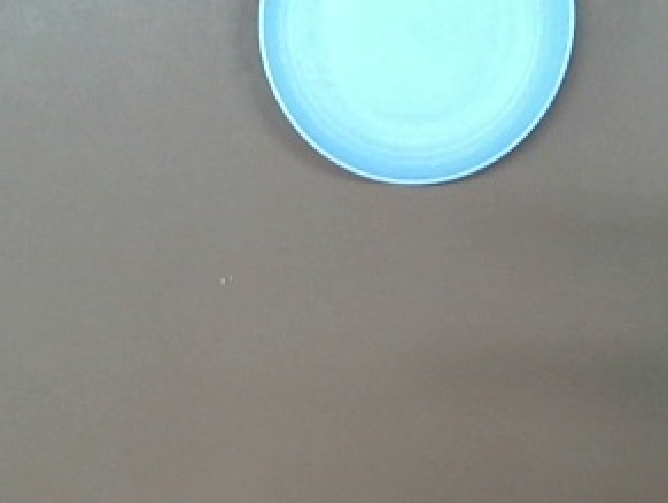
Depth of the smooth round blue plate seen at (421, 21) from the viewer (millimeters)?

approximately 588 mm

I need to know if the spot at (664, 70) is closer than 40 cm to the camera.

nope

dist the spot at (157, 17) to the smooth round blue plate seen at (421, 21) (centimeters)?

approximately 17.3 cm

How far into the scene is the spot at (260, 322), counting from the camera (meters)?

approximately 0.637 m

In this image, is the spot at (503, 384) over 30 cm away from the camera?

yep

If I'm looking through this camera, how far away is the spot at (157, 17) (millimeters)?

approximately 600 mm

